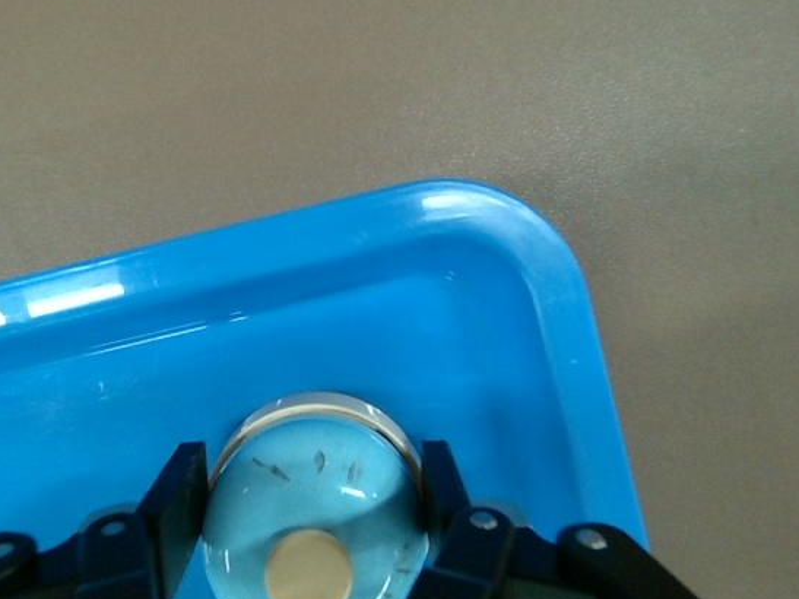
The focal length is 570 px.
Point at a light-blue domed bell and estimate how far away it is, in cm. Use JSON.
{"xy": [319, 536], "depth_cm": 12.8}
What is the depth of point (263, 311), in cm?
16.7
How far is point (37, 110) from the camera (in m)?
0.173
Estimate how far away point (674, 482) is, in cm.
16.9
